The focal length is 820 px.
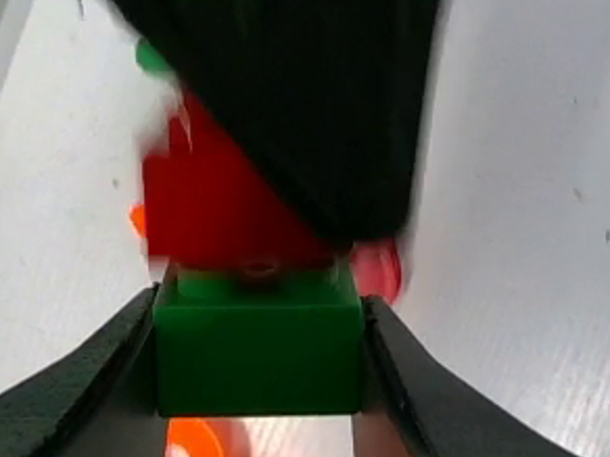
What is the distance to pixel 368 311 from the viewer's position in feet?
0.42

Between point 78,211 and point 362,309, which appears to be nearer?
point 362,309

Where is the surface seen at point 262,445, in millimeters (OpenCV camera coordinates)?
(-17, 84, 319)

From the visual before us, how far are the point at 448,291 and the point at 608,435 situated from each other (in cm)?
7.7

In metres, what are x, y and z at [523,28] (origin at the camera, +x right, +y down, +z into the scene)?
(0.081, -0.075, 0.303)

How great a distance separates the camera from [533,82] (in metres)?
0.30

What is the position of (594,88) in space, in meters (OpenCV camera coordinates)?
(0.106, -0.051, 0.298)

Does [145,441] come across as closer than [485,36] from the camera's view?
Yes

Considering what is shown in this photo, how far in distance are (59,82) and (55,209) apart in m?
0.05

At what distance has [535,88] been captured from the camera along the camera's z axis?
11.89 inches

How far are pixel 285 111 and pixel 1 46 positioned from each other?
0.27 m

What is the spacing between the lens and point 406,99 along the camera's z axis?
0.11 meters

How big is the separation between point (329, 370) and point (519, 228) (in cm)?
19.3

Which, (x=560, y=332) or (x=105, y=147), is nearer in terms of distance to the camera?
(x=560, y=332)

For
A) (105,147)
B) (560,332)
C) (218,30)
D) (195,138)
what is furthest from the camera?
(105,147)

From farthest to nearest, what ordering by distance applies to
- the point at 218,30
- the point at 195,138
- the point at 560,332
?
1. the point at 560,332
2. the point at 195,138
3. the point at 218,30

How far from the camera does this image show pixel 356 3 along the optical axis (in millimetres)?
102

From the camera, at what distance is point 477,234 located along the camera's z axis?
305mm

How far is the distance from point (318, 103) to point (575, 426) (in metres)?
0.23

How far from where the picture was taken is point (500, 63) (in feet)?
1.00

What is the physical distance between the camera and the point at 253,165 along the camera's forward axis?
109 millimetres

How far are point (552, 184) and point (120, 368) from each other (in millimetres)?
230

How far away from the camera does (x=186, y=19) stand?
0.325 ft
